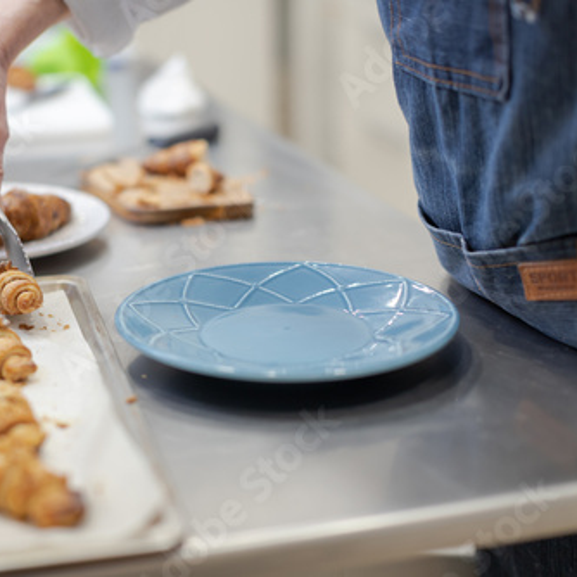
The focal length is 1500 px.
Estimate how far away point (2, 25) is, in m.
1.41
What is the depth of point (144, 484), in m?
0.97
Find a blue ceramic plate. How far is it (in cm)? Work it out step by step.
Pixel: (285, 322)
Opposite edges: (116, 322), (455, 322)
Size in pixels = 455 - 116 = 339 px
Actual size ≈ 26.4 cm
Depth = focal length × actual size / size in pixels = 1500 × 26.4 / 339 = 116.8 cm
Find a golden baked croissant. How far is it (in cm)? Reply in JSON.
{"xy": [11, 484], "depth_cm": 94.7}
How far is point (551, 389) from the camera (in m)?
1.09
